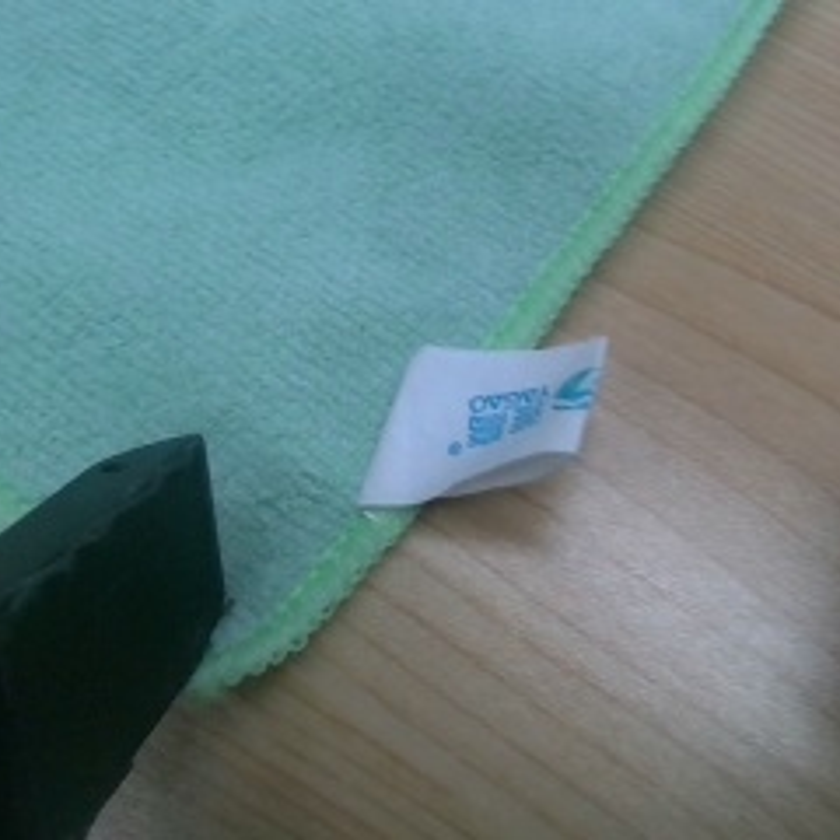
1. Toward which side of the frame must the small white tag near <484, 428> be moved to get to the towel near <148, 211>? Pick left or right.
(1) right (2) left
2
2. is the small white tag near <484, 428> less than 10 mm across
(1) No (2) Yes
1
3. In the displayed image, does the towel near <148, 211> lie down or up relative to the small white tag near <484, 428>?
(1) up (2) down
1
